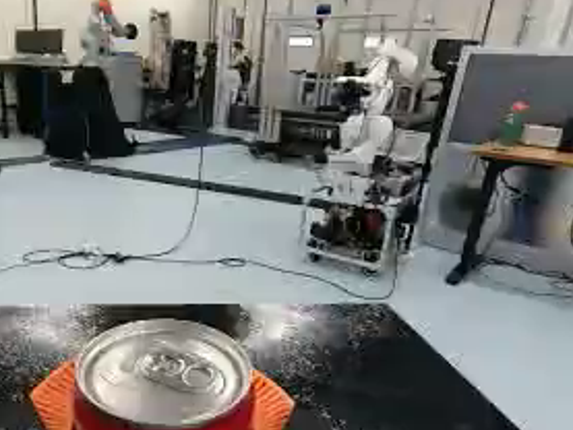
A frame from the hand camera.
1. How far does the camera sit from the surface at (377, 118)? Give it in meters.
About 2.691 meters.
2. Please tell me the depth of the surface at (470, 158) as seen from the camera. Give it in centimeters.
About 341.8 centimeters.
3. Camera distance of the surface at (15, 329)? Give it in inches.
About 15.7 inches.
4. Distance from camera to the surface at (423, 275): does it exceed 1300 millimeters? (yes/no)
Yes.
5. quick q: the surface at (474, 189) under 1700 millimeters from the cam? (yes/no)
No.
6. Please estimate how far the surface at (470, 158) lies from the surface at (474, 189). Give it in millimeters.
About 189 millimeters.
